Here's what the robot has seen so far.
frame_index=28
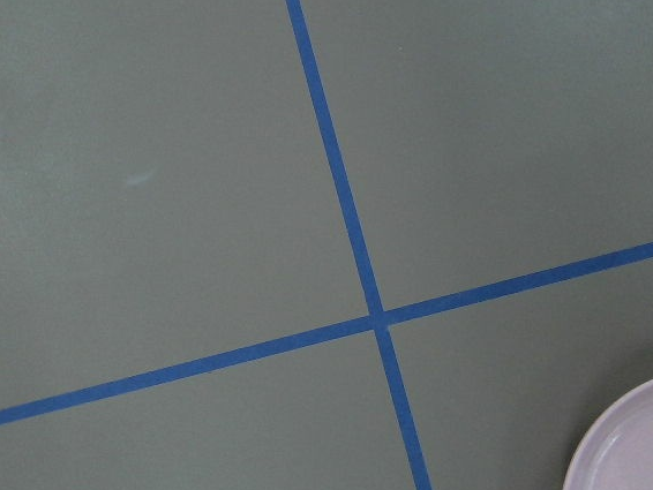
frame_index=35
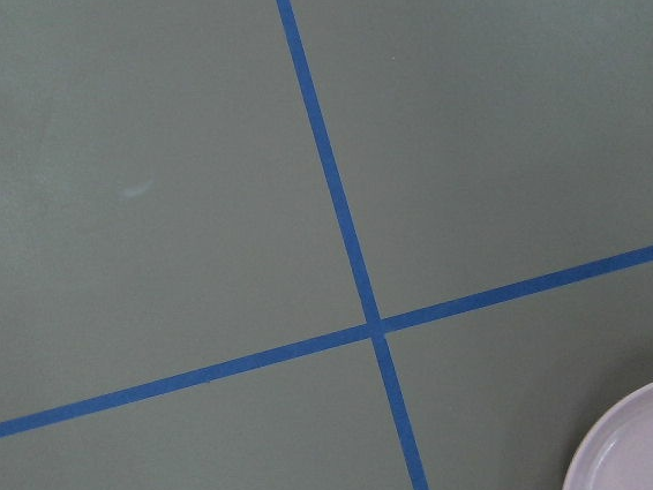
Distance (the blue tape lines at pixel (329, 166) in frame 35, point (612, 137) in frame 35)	0.201 metres.
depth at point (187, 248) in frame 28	0.386 metres.
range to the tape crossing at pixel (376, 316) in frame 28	0.377 metres.
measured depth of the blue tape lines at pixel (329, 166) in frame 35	0.390 metres.
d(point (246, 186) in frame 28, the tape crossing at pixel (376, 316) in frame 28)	0.132 metres.
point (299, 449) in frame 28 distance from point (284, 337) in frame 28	0.077 metres.
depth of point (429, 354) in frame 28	0.374 metres.
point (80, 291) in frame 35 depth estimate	0.389 metres.
